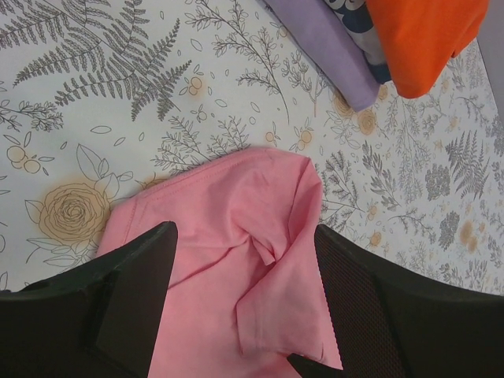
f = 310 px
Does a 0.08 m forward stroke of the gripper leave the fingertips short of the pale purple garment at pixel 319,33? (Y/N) Y
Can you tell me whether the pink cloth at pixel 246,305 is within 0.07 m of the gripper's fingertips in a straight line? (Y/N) N
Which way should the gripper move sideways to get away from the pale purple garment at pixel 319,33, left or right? left
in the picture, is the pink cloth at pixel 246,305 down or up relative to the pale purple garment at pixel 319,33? down
